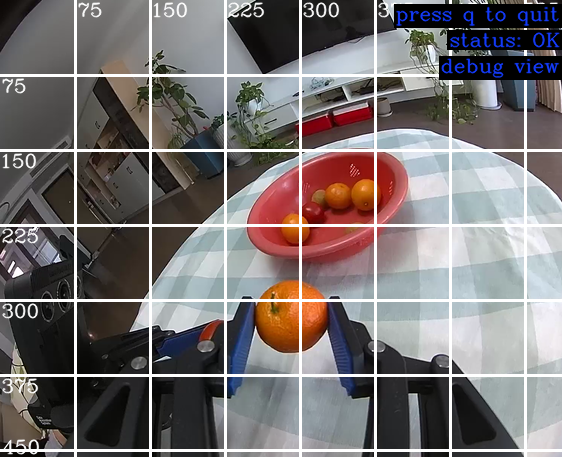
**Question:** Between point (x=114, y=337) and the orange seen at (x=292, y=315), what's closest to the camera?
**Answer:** the orange seen at (x=292, y=315)

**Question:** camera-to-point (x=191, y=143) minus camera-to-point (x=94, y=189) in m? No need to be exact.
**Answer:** -1.6 metres

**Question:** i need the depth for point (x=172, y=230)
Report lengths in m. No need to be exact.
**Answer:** 2.2 metres

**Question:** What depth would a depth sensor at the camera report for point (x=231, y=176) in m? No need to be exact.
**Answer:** 2.3 metres

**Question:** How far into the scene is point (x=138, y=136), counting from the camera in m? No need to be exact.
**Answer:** 2.6 metres

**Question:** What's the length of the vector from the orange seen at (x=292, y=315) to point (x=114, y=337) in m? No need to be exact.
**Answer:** 0.2 metres

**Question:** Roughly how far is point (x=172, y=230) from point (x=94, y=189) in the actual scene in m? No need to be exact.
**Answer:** 3.7 metres

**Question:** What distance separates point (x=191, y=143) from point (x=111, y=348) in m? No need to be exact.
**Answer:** 2.6 metres

